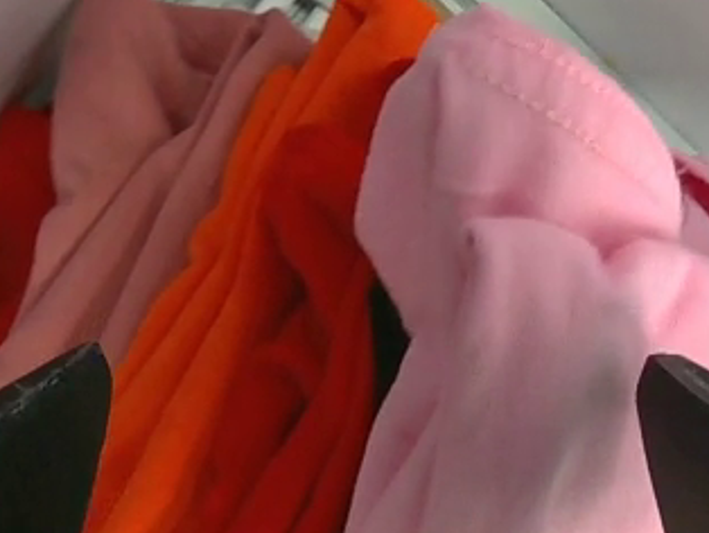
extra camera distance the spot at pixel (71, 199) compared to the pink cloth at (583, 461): 10 centimeters
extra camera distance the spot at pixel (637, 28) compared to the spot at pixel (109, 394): 20 centimeters
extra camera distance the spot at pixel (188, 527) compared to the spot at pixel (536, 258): 5 centimeters
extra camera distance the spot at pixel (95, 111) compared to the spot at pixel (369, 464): 8 centimeters
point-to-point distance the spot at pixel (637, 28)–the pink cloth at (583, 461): 26 centimeters
